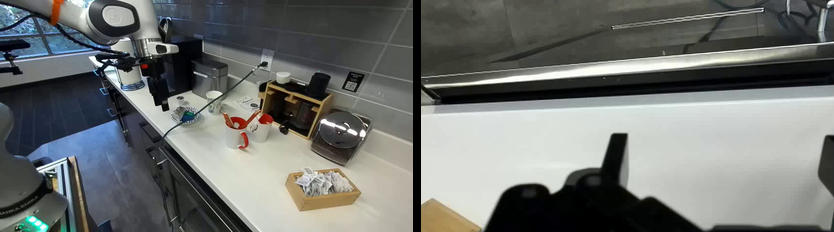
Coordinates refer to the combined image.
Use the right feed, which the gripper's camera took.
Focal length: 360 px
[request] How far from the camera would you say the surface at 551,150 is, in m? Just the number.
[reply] 0.462
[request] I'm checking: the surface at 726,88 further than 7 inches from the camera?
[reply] yep
